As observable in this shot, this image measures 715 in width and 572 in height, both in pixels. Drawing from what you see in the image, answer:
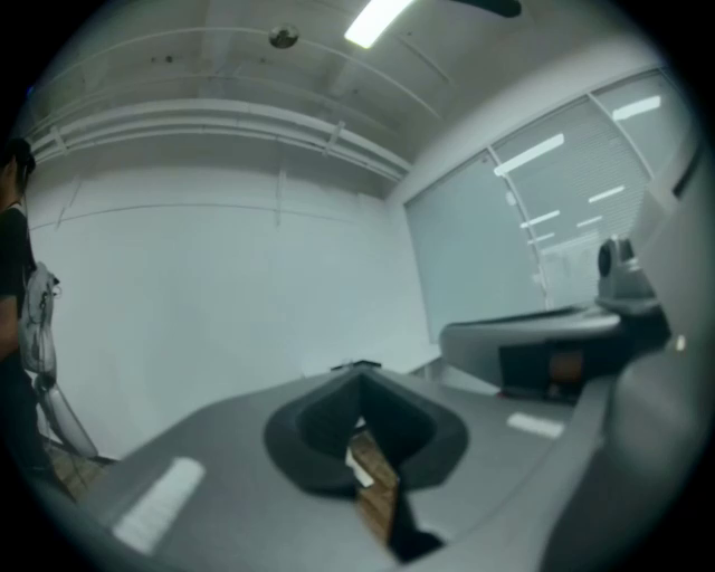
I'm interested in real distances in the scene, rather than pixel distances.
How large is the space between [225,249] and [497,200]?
2148mm

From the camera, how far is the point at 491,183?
1.048 m

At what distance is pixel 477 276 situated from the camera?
47.84 inches

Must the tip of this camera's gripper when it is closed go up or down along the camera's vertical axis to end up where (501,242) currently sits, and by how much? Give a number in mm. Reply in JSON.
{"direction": "up", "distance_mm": 386}

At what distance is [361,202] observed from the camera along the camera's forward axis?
190.1 cm

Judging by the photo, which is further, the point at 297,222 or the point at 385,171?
the point at 385,171

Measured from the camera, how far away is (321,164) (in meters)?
1.731

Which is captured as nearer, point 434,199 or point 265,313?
point 265,313

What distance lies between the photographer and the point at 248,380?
960 mm

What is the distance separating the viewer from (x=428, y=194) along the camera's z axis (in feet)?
5.190

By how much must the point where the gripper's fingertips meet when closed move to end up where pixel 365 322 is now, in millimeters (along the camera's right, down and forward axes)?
(62, 287, 1451)

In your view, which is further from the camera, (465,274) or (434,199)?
(434,199)

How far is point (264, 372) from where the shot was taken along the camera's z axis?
103.0 cm

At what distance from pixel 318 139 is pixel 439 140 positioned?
1256 millimetres

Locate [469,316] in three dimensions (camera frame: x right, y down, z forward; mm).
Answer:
(943, 259, 1264)

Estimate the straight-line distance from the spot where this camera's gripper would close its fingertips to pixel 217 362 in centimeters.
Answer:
131.7

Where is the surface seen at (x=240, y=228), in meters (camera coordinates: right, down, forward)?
(-0.939, -0.462, 1.145)

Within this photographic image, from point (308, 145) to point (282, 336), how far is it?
5.489ft

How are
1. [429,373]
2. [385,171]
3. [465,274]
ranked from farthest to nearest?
[385,171]
[429,373]
[465,274]

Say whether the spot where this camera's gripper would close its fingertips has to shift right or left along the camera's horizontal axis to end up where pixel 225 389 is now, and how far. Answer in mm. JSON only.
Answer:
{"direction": "left", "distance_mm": 917}

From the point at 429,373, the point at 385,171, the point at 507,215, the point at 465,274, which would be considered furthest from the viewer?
the point at 385,171

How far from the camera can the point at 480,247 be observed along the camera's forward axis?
118.5 cm

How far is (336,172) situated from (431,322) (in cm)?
203.3

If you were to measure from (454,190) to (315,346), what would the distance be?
1.867 m

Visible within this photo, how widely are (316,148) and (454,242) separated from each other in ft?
5.078

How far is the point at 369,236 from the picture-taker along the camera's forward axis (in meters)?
1.833

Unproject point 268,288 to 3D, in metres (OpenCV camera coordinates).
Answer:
(-0.677, 0.019, 1.182)
